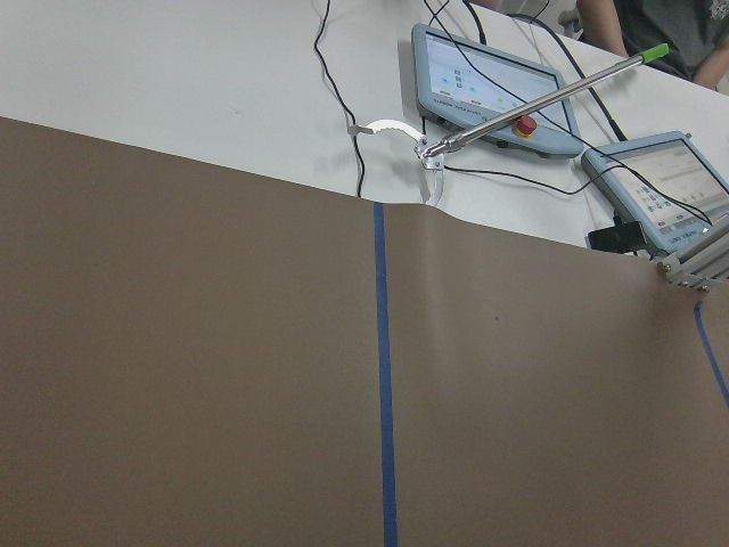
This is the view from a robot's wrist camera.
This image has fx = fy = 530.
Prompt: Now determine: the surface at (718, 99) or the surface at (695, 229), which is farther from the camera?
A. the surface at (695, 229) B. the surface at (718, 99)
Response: B. the surface at (718, 99)

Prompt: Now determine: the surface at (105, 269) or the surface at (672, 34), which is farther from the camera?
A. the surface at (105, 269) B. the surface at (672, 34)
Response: B. the surface at (672, 34)

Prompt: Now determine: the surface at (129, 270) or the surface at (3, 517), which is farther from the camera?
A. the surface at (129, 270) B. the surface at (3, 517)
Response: A. the surface at (129, 270)

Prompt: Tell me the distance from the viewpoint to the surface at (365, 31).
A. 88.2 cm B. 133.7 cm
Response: A. 88.2 cm

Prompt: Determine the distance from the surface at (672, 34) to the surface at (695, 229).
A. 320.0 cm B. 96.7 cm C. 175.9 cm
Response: B. 96.7 cm

